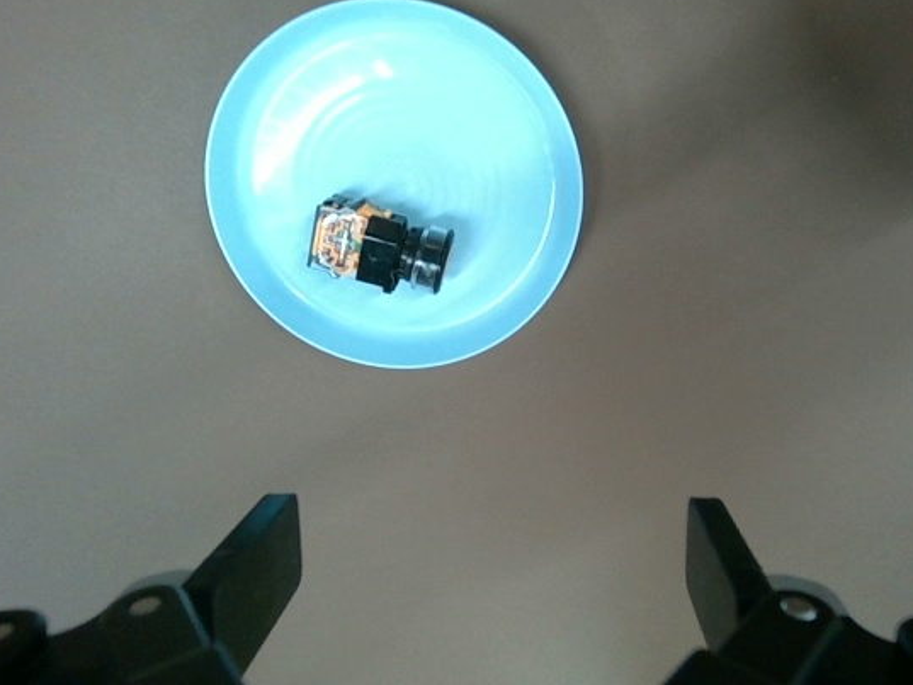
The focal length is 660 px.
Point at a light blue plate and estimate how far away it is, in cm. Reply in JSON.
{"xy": [395, 102], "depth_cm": 32.4}
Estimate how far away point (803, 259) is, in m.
0.366
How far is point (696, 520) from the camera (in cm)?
14.1
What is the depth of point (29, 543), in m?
0.406
